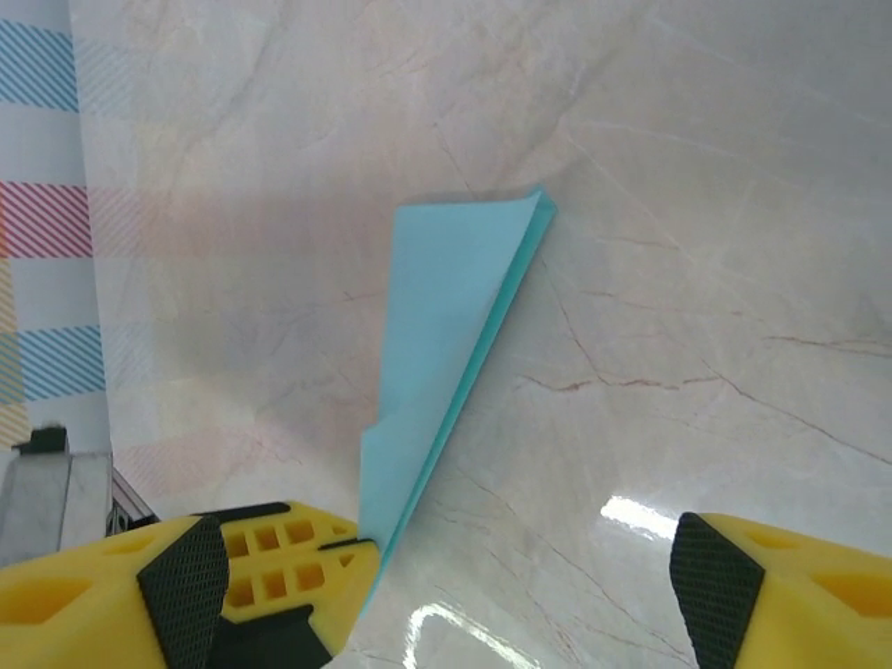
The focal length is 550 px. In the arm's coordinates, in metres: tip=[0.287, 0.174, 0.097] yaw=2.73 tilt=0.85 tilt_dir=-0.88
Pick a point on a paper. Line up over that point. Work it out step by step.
Paper: at (460, 257)
Going straight down, the gripper lands at: (671, 432)
Offset right in the image ≈ -0.081 m
Offset up in the image ≈ 0.052 m
Image right, in the arm's axes = (cos(yaw), sin(yaw)) = (cos(2.73), sin(2.73)) = (-0.916, 0.400)
Image up, in the arm's axes = (-sin(yaw), cos(yaw)) = (-0.400, -0.916)
Move = offset right * image right + offset up * image up = -0.081 * (-0.916, 0.400) + 0.052 * (-0.400, -0.916) = (0.053, -0.080) m
Goal = tip + move = (0.287, 0.174) + (0.053, -0.080) = (0.340, 0.094) m
Length of the move = sqrt(0.053^2 + (-0.080)^2) = 0.096 m
Lined up to begin with (within 0.02 m)? 0.096 >= 0.02, so no
